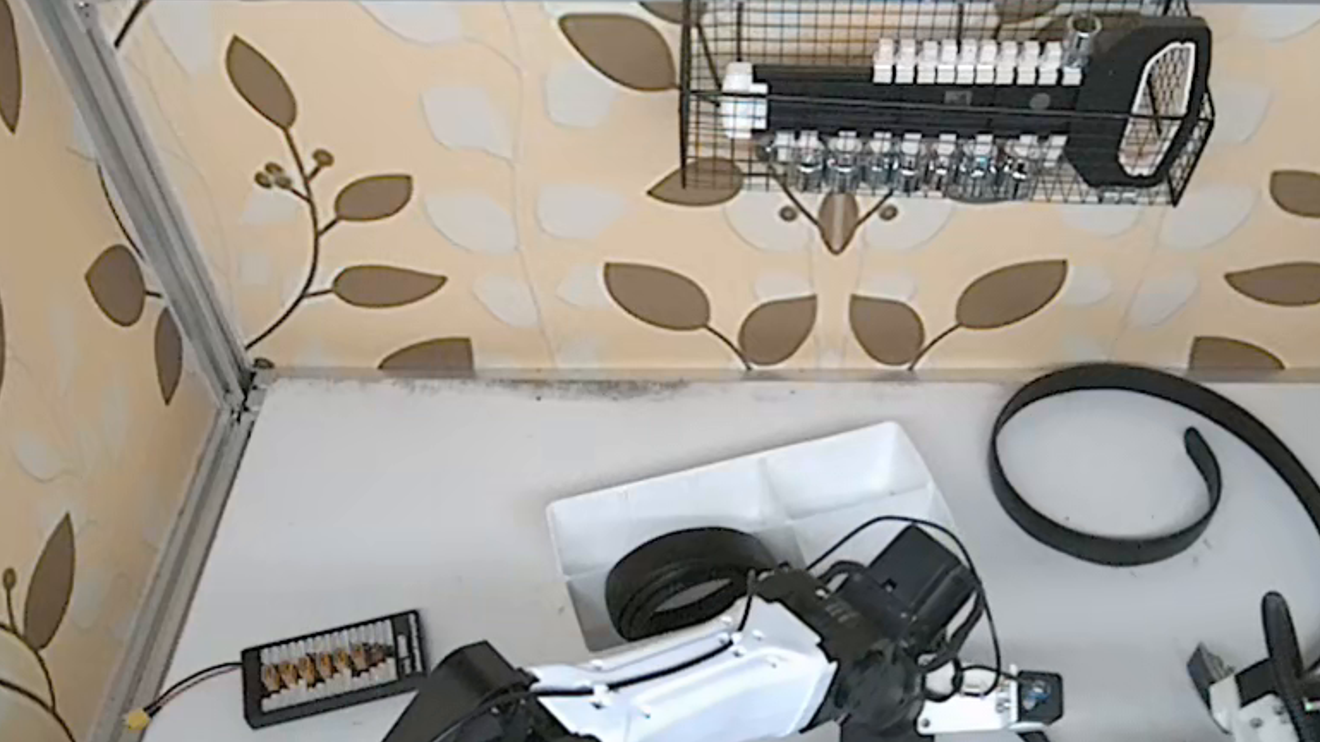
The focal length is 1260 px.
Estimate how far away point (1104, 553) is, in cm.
109.3
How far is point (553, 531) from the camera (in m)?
1.018
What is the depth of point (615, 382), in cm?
123.5
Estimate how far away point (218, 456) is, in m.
1.237
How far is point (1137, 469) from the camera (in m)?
1.167
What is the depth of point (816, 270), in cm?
117.1
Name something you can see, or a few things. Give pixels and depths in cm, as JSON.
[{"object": "black bit holder box", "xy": [378, 660], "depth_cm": 101.5}]
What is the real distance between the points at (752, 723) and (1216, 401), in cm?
73.1
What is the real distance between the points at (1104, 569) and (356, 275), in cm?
72.8
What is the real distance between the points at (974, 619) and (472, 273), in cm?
63.1
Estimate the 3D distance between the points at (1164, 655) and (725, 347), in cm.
50.3
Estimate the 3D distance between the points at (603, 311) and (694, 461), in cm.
21.7
